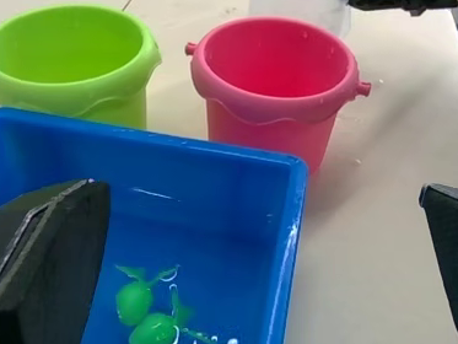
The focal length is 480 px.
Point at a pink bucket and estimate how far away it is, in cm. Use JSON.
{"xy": [274, 76], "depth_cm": 38.1}
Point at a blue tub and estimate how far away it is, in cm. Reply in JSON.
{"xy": [214, 210], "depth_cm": 28.5}
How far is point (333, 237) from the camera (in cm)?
33.9
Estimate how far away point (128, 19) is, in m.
0.354
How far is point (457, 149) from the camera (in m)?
0.426
